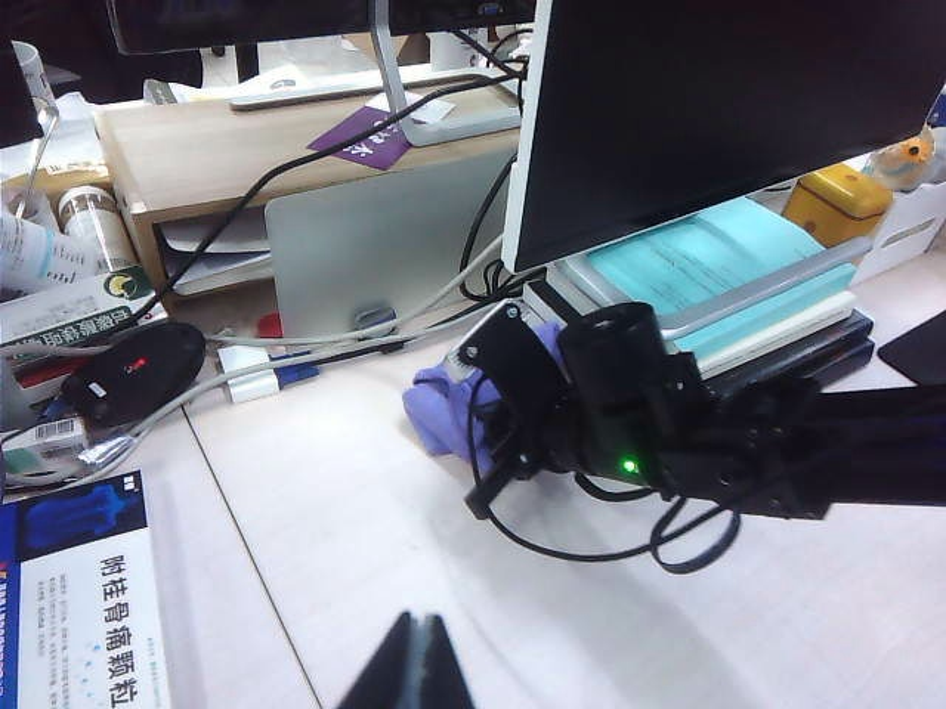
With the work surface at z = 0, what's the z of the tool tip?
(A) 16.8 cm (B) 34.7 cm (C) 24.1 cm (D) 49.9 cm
B
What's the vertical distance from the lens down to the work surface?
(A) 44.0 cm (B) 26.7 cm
A
